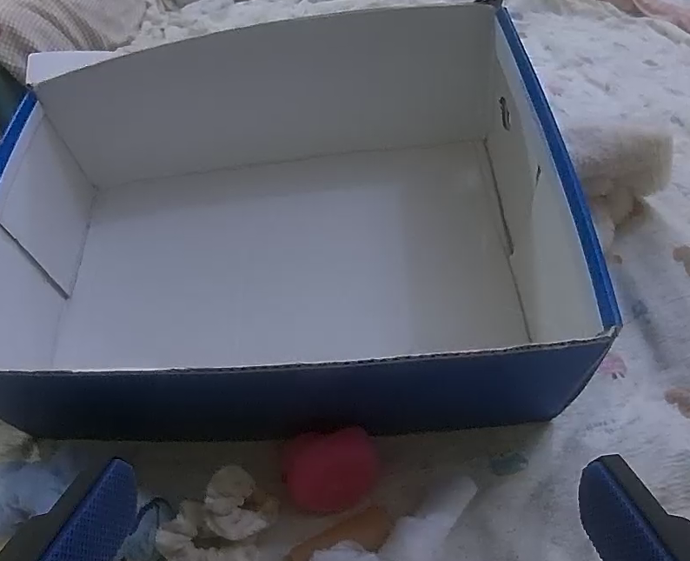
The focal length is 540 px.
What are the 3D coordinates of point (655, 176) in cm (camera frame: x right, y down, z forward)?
(22.3, -7.8, 33.4)

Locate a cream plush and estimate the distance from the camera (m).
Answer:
(621,162), 0.326 m

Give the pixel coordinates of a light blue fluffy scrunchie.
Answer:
(16, 488)

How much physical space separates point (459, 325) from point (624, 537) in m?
0.23

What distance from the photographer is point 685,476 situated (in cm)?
22.3

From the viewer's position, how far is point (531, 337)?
0.979 feet

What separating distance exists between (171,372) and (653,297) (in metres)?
0.30

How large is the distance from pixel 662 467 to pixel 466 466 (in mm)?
107

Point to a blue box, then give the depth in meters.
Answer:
[277, 392], 0.209 meters

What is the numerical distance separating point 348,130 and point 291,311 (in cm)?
14.3

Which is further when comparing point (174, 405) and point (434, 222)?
point (434, 222)

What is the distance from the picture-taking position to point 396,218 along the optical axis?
360 mm

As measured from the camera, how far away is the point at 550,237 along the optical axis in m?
0.25

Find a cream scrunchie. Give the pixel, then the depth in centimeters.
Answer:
(213,523), 22.4 centimeters

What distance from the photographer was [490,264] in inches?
13.03

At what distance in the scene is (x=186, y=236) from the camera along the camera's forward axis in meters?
0.38

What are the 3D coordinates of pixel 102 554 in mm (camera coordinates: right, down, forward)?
(-48, 52, 86)

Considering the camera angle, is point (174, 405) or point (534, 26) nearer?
point (174, 405)

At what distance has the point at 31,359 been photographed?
314 millimetres

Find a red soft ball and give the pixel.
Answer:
[328,467]

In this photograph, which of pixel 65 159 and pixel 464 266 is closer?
pixel 464 266

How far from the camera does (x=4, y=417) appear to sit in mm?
266
